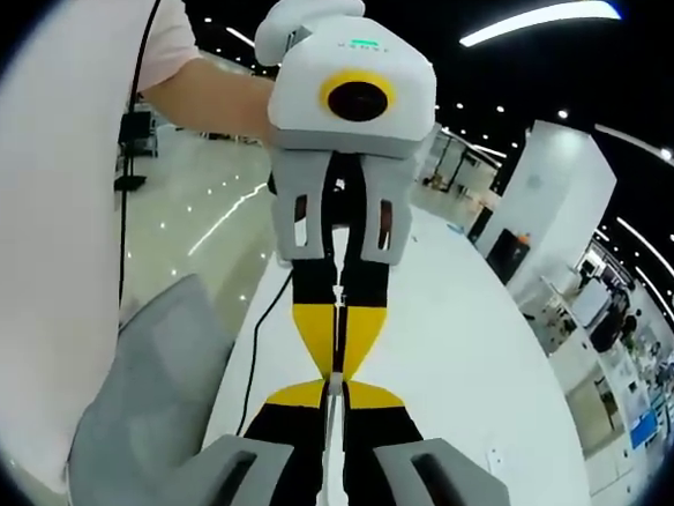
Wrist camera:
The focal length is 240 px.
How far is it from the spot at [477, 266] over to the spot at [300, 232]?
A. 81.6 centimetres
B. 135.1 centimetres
B
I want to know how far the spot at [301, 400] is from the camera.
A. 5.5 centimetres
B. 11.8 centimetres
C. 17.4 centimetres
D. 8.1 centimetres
D
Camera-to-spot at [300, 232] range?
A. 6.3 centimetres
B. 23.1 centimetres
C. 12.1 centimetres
C
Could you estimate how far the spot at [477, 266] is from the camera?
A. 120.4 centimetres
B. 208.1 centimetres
A
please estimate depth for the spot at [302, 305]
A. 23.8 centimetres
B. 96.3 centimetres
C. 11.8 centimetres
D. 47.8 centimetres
C
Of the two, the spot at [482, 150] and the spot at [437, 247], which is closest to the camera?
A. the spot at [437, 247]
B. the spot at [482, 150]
A
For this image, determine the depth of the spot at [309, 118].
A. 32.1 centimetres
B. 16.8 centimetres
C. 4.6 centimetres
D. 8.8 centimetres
D
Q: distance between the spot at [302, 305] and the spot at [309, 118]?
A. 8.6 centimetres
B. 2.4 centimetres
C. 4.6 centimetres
A
